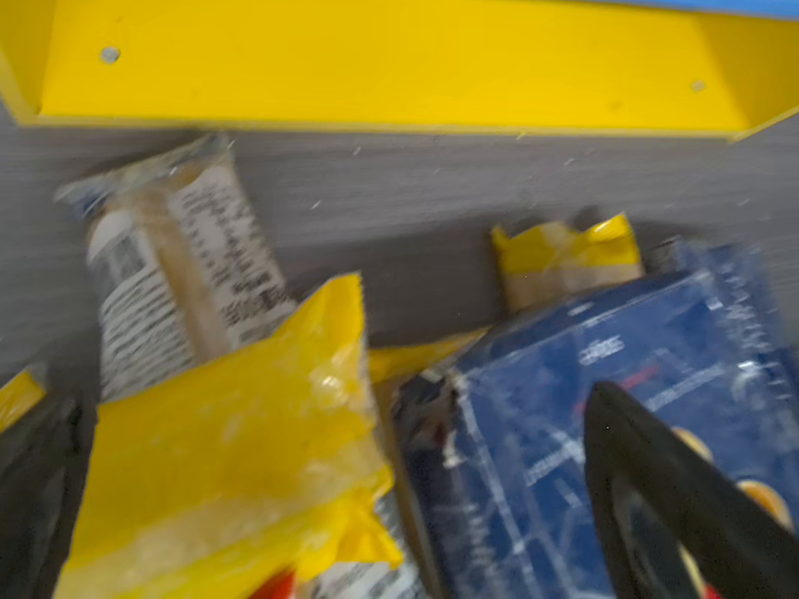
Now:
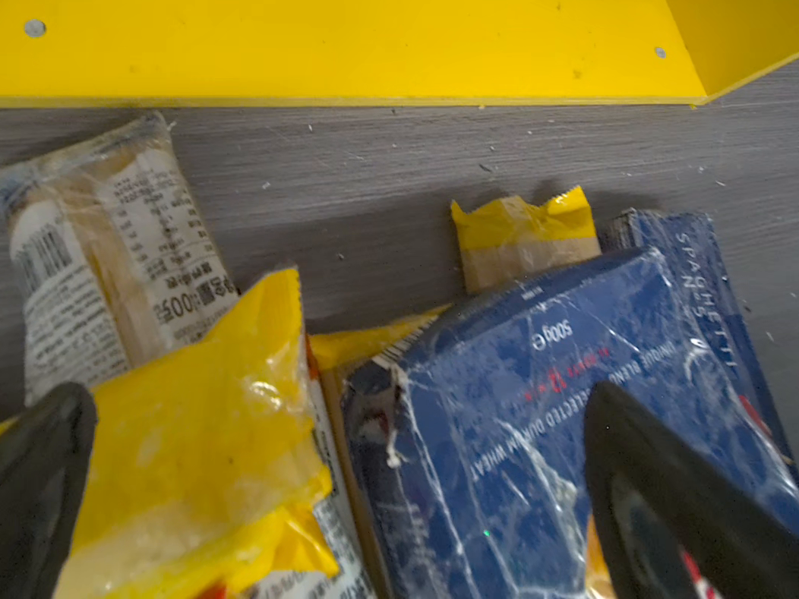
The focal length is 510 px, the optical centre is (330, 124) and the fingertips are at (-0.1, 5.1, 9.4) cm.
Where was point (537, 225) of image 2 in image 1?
[579, 251]
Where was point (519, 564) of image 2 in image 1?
[576, 569]
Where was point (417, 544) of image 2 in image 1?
[474, 544]
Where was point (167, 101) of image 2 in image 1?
[226, 123]
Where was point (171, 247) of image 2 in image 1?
[235, 255]
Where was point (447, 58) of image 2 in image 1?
[487, 88]
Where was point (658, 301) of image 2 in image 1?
[703, 325]
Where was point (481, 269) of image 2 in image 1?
[524, 291]
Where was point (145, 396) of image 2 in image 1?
[221, 385]
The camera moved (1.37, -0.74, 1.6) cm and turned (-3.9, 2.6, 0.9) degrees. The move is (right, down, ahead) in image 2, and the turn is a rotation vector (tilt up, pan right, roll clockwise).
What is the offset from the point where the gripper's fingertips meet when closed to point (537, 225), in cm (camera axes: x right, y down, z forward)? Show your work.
Match in image 1: (579, 251)
Lens distortion: small, but non-square pixels can throw off triangulation
Estimated depth ≈ 28.8 cm
Right of the camera ≈ 11.7 cm
Down from the camera ≈ 5.4 cm
Offset = (right, down, depth) - fingertips = (11.7, 5.4, 28.8) - (-0.1, 5.1, 9.4) = (11.8, 0.3, 19.4) cm
Is that point where the fingertips would close? no
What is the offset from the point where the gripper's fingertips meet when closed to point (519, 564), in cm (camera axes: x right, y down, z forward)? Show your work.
Match in image 1: (576, 569)
Lens distortion: small
Without the rotation = (576, 569) rotated by (3.9, -2.6, -0.9) degrees = (542, 500)
Shift in y = 500 - 564 = -64 px
Pixels from centre = 500 - 124 = 376 px
Depth = (focal length × move down - pixels from centre × move ahead) / shift = (510 × (-0.74) - 376 × 1.6) / (-64) = (-377.4 - 601.6) / (-64) = -979 / (-64) = 15.3 cm
Right of the camera ≈ 5.7 cm
Down from the camera ≈ 12.4 cm
Offset = (right, down, depth) - fingertips = (5.7, 12.4, 15.3) - (-0.1, 5.1, 9.4) = (5.8, 7.3, 5.9) cm
Is that point where the fingertips would close? no
